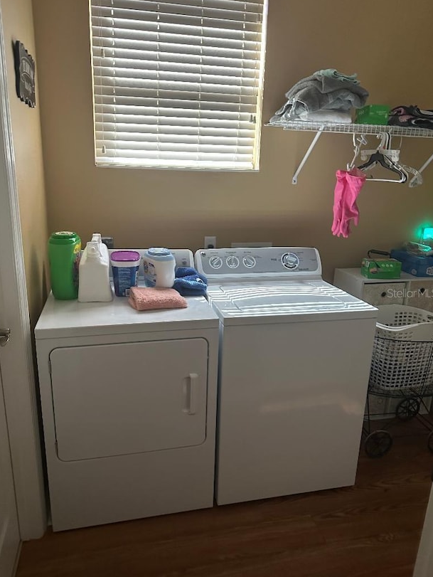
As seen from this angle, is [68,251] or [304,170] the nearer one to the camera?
[68,251]

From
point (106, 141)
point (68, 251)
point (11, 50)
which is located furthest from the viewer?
point (106, 141)

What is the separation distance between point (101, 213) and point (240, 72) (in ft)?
3.33

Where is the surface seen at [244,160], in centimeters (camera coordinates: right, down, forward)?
(15, -70, 249)

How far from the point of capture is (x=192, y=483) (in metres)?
1.94

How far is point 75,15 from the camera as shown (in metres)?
2.07

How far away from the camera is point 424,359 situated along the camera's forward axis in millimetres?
2295

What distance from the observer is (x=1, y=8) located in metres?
1.41

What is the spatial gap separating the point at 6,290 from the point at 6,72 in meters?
0.70

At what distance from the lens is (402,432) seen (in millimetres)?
2601

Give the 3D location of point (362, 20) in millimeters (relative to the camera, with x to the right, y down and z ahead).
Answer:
(753, -1382, 2364)

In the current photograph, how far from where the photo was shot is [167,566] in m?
1.72

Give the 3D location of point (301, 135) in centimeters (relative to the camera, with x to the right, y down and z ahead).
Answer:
(46, -83, 247)

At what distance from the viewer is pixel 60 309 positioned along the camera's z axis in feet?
5.91

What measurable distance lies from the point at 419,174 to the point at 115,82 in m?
1.65

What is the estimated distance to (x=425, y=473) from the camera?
2.27 metres

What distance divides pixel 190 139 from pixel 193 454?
5.12ft

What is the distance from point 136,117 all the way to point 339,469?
77.9 inches

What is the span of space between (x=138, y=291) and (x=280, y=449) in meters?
0.93

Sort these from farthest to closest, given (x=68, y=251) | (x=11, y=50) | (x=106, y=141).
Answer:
(x=106, y=141), (x=68, y=251), (x=11, y=50)

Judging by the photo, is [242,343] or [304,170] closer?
[242,343]

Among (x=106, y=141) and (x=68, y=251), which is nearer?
(x=68, y=251)

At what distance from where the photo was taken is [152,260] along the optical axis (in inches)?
79.2
